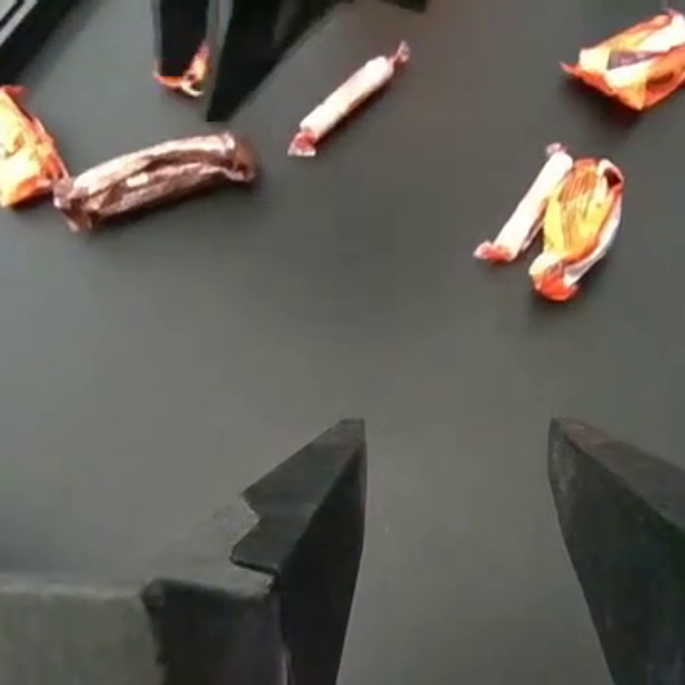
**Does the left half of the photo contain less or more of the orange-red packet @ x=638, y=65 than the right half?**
Less.

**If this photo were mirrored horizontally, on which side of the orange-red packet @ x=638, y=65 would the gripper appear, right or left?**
Right.

